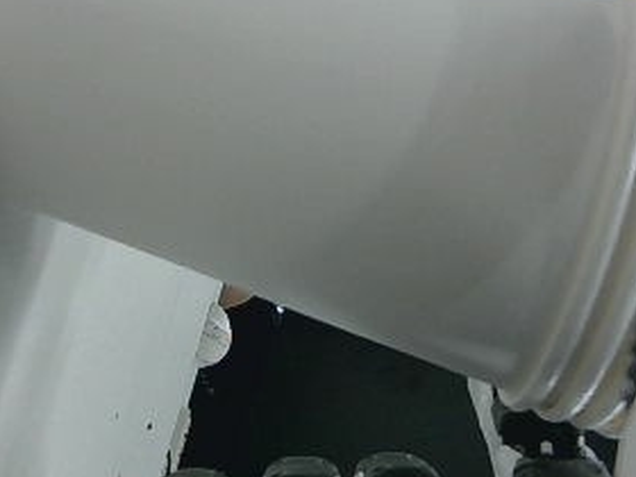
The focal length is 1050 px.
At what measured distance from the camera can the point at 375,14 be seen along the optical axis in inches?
6.05

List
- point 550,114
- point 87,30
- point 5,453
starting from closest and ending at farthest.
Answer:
point 550,114, point 87,30, point 5,453

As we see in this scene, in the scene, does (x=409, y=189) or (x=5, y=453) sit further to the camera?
(x=5, y=453)

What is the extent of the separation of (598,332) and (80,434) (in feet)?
0.71

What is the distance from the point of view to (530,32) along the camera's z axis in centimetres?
14.6

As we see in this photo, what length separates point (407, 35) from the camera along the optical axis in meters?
0.15

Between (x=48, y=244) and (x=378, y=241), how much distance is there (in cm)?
11.9

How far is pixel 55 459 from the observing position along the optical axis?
0.30m

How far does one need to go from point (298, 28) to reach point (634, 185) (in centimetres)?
5.3

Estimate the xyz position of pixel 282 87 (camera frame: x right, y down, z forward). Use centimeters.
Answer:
(-0.5, -2.2, 15.2)

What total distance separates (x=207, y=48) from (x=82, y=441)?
0.21 m

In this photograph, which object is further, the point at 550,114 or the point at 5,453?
the point at 5,453

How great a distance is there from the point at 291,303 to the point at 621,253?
54 millimetres

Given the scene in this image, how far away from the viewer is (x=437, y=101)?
145mm

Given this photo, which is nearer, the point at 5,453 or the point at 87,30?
the point at 87,30

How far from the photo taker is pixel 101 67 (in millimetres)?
162

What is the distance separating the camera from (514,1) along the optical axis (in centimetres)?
15.1

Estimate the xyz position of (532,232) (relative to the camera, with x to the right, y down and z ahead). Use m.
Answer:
(0.029, -0.001, 0.144)

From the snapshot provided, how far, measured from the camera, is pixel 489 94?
0.14 metres

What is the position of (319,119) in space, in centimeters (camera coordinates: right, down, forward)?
(0.0, -1.7, 15.0)

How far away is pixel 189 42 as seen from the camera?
0.16 meters

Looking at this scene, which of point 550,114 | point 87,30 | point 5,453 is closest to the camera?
point 550,114
